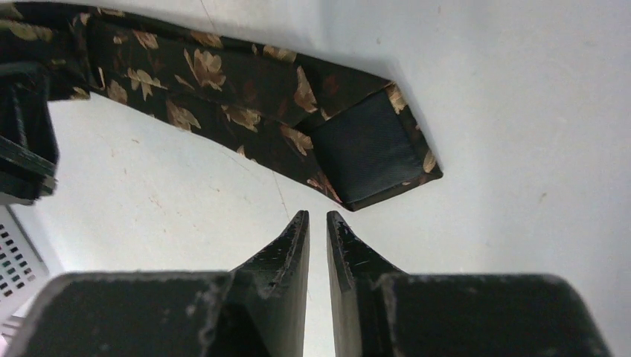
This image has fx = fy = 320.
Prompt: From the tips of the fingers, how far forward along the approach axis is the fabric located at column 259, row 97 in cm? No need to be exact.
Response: around 7cm

